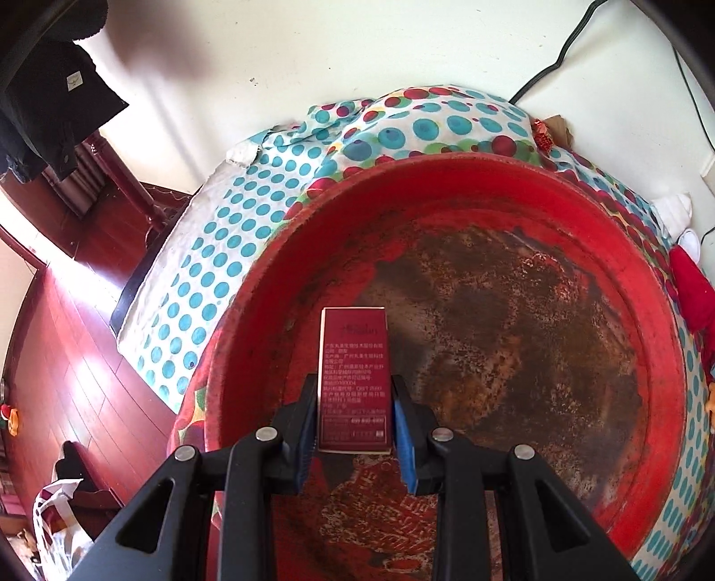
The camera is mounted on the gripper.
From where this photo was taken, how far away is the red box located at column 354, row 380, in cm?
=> Around 11.1 centimetres.
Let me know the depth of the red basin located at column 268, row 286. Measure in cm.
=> Its depth is about 13.7 centimetres.
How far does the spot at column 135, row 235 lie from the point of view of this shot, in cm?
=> Close to 108.8 centimetres.
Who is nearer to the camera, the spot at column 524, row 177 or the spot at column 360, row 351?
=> That's the spot at column 360, row 351.
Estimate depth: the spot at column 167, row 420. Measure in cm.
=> Roughly 72.6 centimetres.
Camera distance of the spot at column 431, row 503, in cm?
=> I'd say 11.6 centimetres.
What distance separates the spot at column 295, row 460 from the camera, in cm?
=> The depth is 7.0 centimetres.
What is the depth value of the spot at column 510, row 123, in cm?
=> Roughly 21.0 centimetres from the viewpoint.
